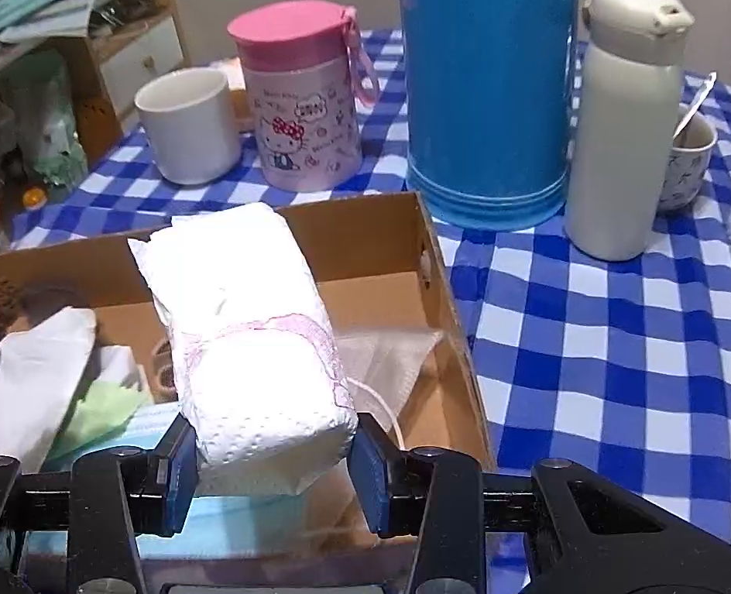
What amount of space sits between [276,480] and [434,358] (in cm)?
19.9

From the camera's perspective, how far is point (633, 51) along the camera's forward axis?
28.7 centimetres

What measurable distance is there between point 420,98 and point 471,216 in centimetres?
9.2

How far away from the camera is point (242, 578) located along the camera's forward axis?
0.206 metres

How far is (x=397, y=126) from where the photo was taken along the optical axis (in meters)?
0.530

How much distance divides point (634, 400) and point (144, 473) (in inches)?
11.62

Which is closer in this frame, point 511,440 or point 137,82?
point 511,440

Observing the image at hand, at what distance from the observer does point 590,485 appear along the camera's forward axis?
0.084 m

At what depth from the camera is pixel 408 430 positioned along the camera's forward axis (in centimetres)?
30.4

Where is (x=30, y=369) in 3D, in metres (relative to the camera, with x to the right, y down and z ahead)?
(-0.188, 0.042, 0.287)

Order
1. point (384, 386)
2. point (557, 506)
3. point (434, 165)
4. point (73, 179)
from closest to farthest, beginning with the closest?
point (557, 506) → point (384, 386) → point (434, 165) → point (73, 179)

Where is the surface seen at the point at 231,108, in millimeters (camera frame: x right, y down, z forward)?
(-112, -163, 473)

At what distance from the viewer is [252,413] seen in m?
0.127

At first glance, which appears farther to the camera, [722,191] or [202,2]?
[202,2]

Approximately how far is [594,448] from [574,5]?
26.9 centimetres

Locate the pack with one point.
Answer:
[253, 324]

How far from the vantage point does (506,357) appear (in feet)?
1.106

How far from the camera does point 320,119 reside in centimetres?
42.7

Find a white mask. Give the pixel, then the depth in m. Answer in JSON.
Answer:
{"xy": [29, 371], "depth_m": 0.287}
